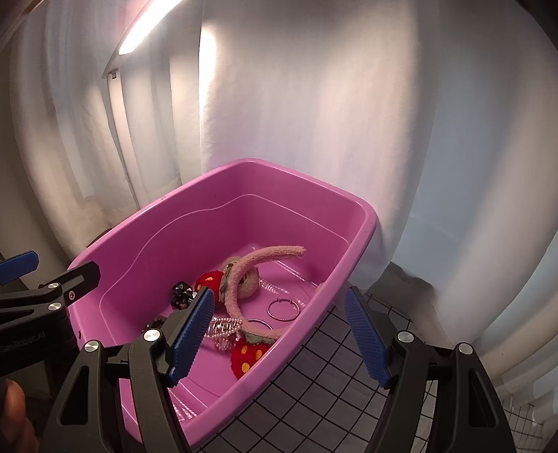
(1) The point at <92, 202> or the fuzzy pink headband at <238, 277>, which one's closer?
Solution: The fuzzy pink headband at <238, 277>.
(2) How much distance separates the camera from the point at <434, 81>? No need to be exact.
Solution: About 13 cm.
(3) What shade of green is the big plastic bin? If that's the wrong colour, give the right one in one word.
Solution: Pink
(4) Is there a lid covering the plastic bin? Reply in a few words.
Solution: No, it's open
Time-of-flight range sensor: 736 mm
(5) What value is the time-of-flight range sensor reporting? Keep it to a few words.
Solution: 736 mm
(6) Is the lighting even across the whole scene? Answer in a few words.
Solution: No, it's uneven
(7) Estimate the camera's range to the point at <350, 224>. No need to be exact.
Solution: About 30 cm.
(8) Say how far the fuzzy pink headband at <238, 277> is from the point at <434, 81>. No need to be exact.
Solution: About 36 cm.
